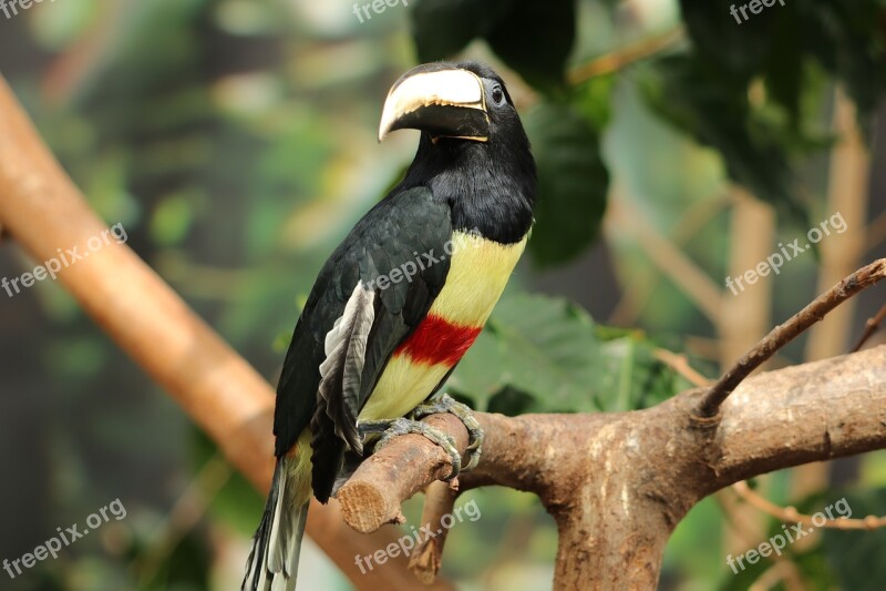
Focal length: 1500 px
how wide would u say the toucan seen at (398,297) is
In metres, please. 0.093 m
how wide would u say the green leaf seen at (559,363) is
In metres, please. 0.074 m
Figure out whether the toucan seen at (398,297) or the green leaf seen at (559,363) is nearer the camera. the toucan
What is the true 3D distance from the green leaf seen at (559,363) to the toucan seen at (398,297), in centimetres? 19.3 cm
